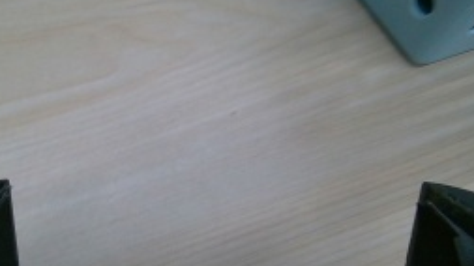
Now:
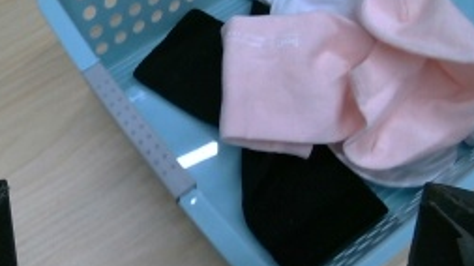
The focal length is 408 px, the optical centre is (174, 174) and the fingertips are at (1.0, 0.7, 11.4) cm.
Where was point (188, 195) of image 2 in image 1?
out of view
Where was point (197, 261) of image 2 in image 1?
[320, 3]
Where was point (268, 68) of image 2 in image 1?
out of view
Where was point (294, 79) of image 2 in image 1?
out of view
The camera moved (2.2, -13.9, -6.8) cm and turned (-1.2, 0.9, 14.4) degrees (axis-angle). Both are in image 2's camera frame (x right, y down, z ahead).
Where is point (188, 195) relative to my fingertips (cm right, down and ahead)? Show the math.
In image 1: out of view, so can't triangulate
Depth by eye ≈ 16.8 cm
Right of the camera = (x − centre x) × depth / focal length = (188 − 174) × 16.8 / 408 = 0.6 cm
Down from the camera = (y − centre y) × depth / focal length = (195 − 174) × 16.8 / 408 = 0.9 cm
From the fingertips = (right, down, depth) − fingertips = (0.6, 0.9, 16.8) − (1.0, 0.7, 11.4) = (-0.4, 0.2, 5.4) cm
Would the fingertips close on that exact spot? no
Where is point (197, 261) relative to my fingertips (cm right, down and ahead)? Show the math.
In image 1: (320, 3)
Lens distortion: small
Without the rotation = (320, 3) rotated by (1.2, -0.9, -14.4) degrees = (266, -37)
Disparity in y = -37 − 261 = -298 px
Pixels from centre = -37 − 174 = -211 px
Depth = (focal length × move down − pixels from centre × move ahead) / disparity = (408 × (-13.9) − (-211) × (-6.8)) / (-298) = (-5671.2 − 1434.8) / (-298) = -7106 / (-298) = 23.8 cm
Right of the camera = (x − centre x) × depth / focal length = (197 − 174) × 23.8 / 408 = 1.3 cm
Down from the camera = (y − centre y) × depth / focal length = (261 − 174) × 23.8 / 408 = 5.1 cm
From the fingertips = (right, down, depth) − fingertips = (1.3, 5.1, 23.8) − (1.0, 0.7, 11.4) = (0.3, 4.4, 12.4) cm
Would the fingertips close on that exact spot? no
